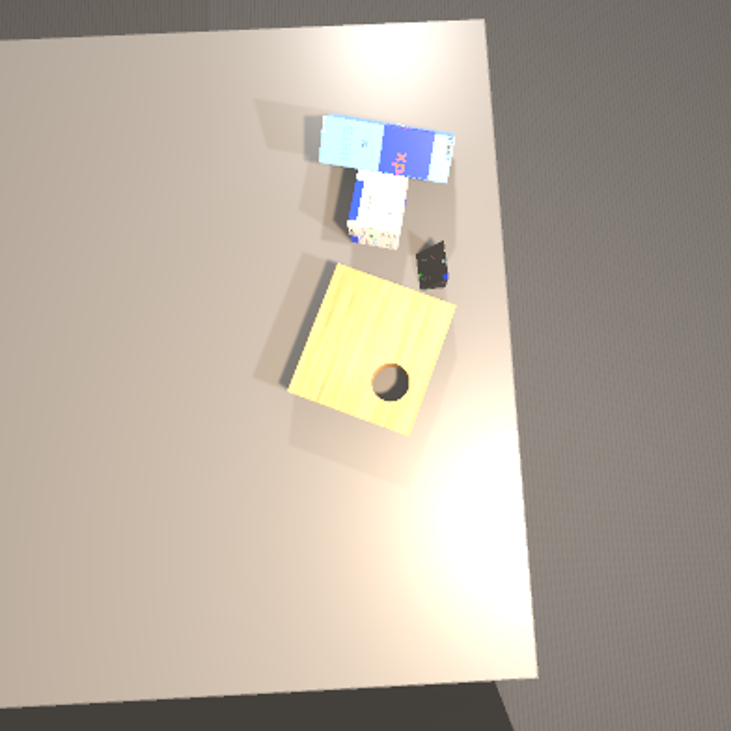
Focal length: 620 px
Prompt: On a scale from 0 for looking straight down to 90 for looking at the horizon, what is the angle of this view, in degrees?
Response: About 6°.

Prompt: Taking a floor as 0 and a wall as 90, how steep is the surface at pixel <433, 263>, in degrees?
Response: About 57°.

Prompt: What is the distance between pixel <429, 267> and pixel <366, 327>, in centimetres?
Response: About 10 centimeters.

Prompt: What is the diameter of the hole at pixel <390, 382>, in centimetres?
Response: About 4 centimeters.

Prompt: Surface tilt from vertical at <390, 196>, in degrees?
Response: About 90°.

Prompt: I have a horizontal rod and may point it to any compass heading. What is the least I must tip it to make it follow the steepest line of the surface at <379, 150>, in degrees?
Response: About 30°.

